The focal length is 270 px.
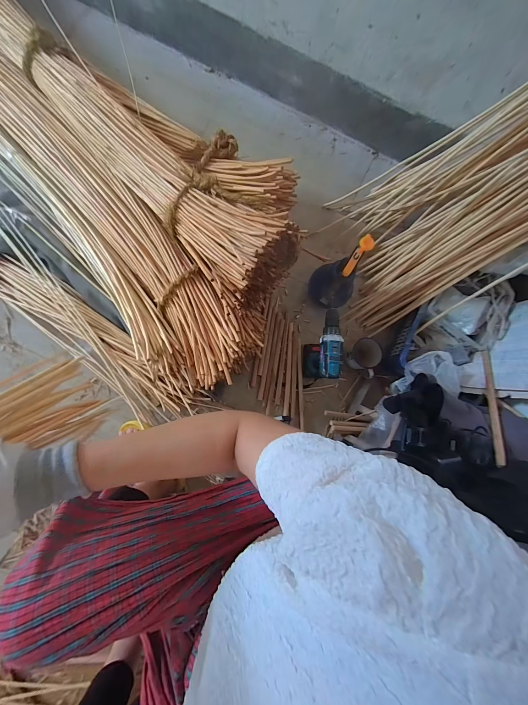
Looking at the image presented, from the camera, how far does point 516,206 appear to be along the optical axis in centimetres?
63.5

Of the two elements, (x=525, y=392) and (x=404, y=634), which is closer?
(x=404, y=634)

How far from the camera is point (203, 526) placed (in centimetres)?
39.5

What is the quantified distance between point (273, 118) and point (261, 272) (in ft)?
2.516

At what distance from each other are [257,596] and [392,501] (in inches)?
6.59

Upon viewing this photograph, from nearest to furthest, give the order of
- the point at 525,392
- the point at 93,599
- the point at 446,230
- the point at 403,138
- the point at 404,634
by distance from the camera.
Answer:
the point at 404,634, the point at 93,599, the point at 525,392, the point at 446,230, the point at 403,138

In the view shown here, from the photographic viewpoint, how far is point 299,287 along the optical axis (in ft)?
2.925

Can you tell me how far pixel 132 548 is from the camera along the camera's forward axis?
369 millimetres

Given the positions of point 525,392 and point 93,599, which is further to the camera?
point 525,392

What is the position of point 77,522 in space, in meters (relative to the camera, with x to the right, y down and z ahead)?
(-0.277, 0.252, 0.394)

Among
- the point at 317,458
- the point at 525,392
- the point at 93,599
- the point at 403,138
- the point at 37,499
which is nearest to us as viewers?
the point at 317,458

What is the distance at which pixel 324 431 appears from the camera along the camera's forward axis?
84.0 cm

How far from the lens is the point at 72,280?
31.72 inches

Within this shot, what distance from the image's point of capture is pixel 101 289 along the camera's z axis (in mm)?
801

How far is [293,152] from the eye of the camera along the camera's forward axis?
98.1 cm

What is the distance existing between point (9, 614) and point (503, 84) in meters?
1.382

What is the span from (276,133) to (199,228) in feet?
2.084

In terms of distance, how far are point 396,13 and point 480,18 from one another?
189 millimetres

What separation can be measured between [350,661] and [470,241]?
88.2 cm

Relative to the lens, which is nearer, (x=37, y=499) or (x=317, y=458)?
(x=317, y=458)

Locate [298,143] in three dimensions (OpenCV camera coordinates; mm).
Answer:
(126, -768, 976)

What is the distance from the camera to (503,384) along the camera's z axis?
65.2 cm

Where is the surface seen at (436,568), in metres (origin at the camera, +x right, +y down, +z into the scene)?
(0.077, 0.096, 0.119)
